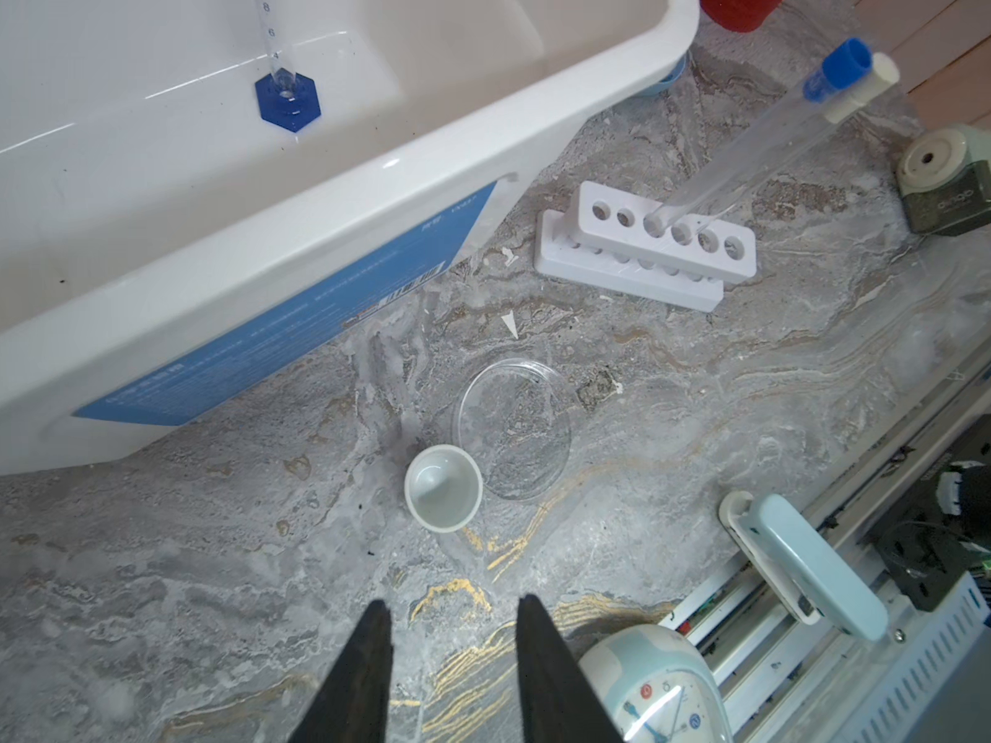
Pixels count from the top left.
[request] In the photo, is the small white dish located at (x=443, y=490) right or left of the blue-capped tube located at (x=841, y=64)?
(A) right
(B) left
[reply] B
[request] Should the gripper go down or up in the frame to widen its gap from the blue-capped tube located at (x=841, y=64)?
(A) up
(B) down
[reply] B
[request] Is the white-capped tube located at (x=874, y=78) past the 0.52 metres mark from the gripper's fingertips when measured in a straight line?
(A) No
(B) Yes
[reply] A
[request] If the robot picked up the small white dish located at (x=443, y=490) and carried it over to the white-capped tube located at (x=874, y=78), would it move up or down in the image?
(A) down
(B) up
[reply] B
